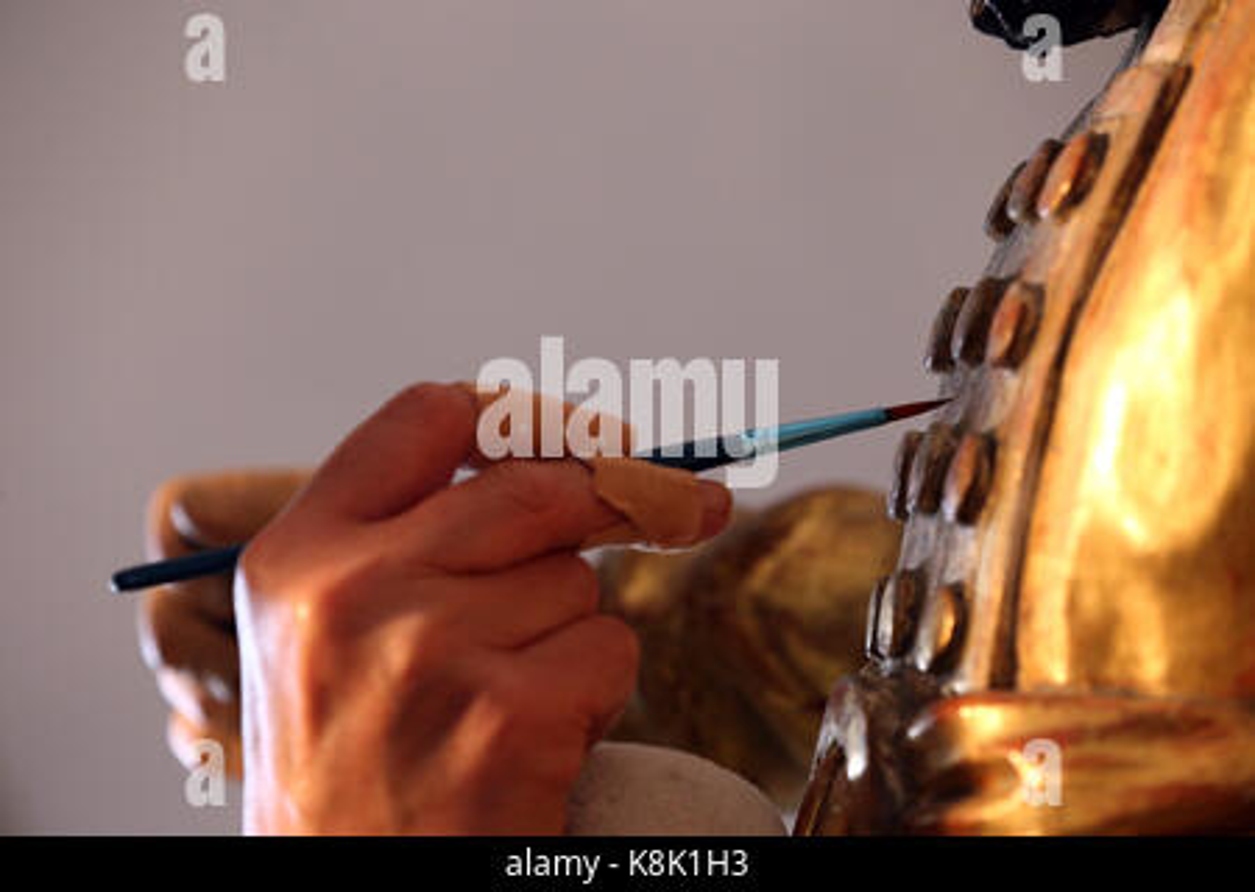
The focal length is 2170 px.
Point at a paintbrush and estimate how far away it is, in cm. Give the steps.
Location: (662, 458)
Endpoints: (118, 583), (938, 400)
Span in pixels = sqrt((938 - 118)**2 + (583 - 400)**2) = 840 px
Physical span ~ 18.0 cm
Depth = focal length * physical span / span in pixels = 2170 * 18.0 / 840 = 46.5 cm
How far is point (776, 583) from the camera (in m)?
0.695
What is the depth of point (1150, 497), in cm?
41.4
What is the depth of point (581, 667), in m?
0.423
